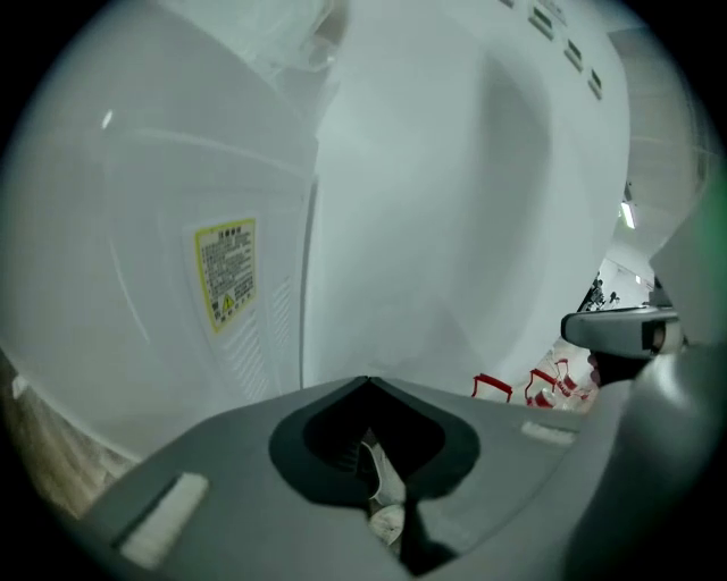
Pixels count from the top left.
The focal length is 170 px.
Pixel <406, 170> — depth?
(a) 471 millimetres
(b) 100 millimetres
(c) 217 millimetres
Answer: (c)
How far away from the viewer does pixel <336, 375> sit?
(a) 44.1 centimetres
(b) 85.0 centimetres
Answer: (a)
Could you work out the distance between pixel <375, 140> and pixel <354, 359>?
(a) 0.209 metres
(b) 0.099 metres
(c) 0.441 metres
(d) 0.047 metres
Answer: (c)
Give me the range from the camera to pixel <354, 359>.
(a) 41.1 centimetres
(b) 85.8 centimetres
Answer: (a)
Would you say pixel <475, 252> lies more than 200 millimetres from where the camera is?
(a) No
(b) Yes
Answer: (b)
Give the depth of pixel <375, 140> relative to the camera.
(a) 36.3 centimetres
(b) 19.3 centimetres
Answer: (b)
